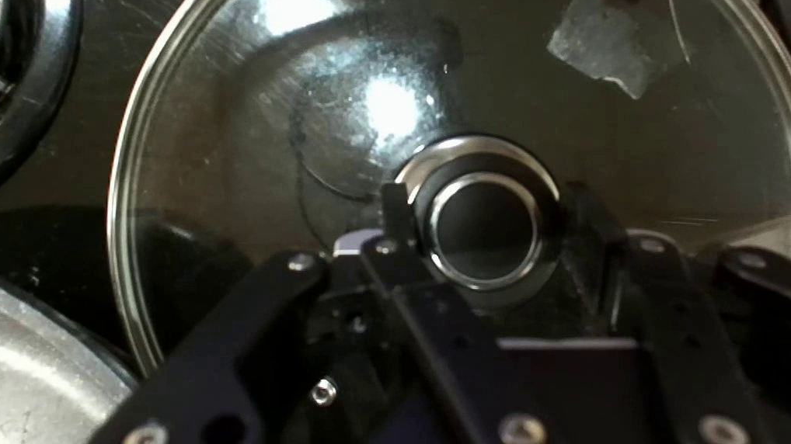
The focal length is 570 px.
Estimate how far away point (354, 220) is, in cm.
22.2
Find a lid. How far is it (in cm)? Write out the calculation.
Pixel: (496, 19)
Opposite edges: (118, 147), (784, 53)
Apparent span = sqrt((784 - 118)^2 + (147 - 53)^2) = 673 px
True span: about 24.5 cm
Distance = focal length * true span / apparent span = 570 * 24.5 / 673 = 20.8 cm
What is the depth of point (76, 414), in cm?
20.1
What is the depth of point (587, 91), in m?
0.220
